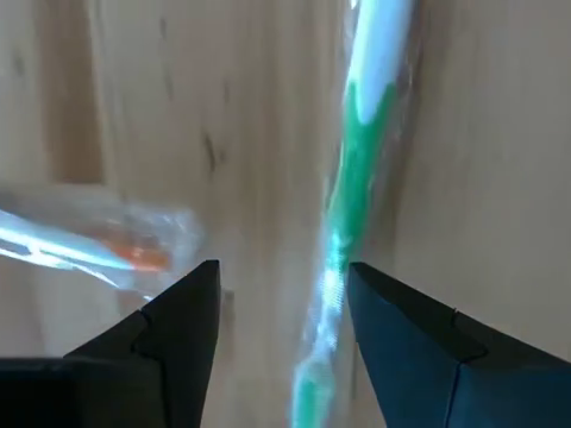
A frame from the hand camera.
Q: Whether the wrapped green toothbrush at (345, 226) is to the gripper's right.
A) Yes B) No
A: A
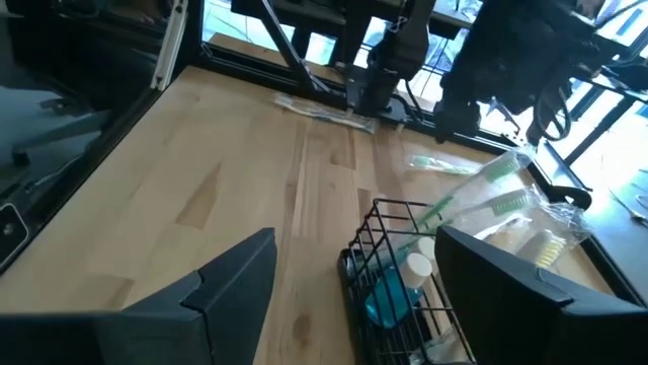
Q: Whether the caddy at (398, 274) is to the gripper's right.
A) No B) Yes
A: B
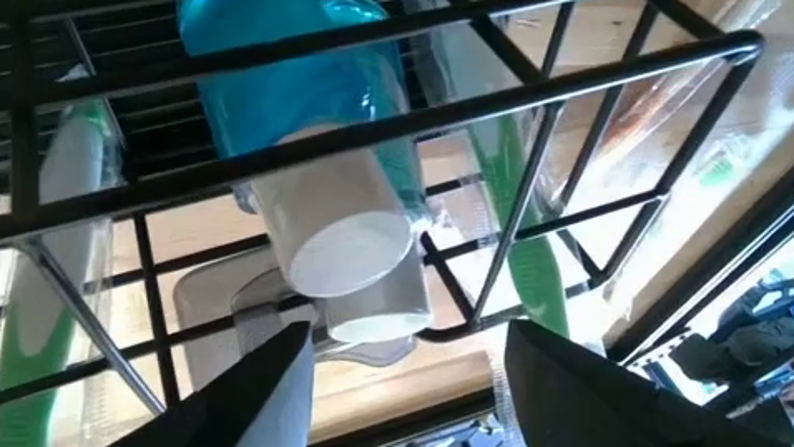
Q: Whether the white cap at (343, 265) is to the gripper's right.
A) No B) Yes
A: A
